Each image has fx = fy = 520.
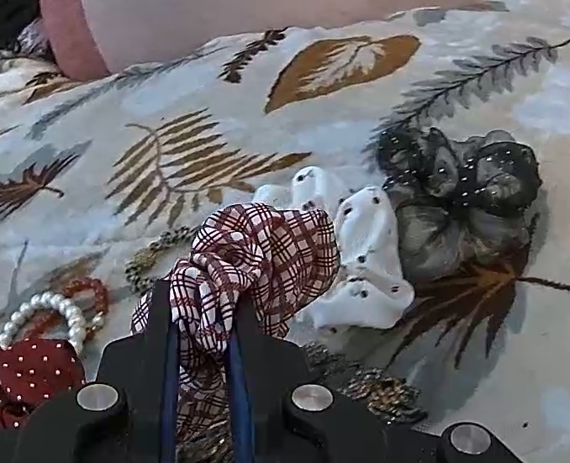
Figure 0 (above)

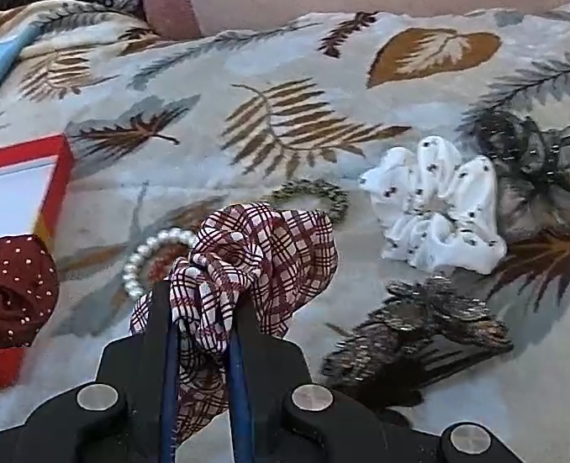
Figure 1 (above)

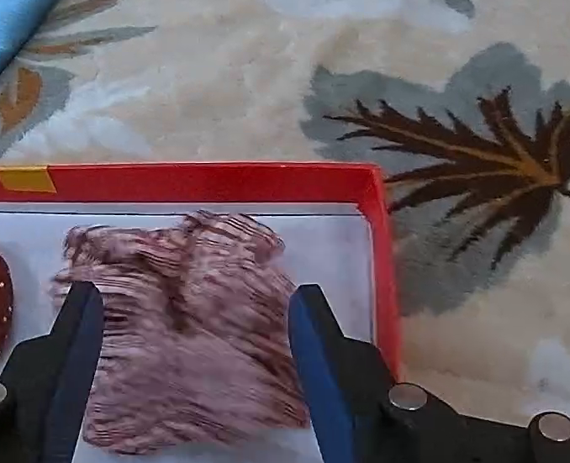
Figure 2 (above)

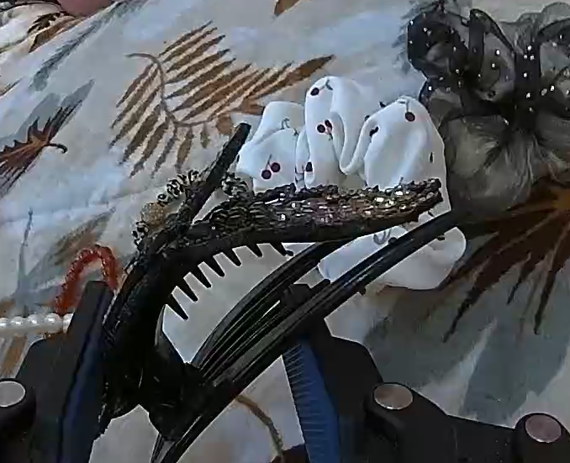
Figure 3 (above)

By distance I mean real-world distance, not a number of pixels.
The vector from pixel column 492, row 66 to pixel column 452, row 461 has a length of fifteen centimetres.
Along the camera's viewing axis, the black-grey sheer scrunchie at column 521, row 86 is seventeen centimetres out.
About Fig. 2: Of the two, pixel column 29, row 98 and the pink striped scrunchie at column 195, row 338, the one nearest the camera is the pink striped scrunchie at column 195, row 338.
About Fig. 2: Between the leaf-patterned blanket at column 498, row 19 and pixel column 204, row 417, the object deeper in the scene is the leaf-patterned blanket at column 498, row 19.
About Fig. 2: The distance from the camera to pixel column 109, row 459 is fifteen centimetres.
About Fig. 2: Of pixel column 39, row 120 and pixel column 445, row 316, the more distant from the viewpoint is pixel column 39, row 120.
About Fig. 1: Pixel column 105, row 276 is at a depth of thirty-five centimetres.
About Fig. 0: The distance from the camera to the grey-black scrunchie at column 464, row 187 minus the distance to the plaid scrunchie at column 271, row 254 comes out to eleven centimetres.
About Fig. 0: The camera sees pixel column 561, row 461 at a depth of seventeen centimetres.
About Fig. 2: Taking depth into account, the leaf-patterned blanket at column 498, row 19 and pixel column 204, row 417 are twenty-three centimetres apart.
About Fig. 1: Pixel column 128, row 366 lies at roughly nine centimetres from the camera.
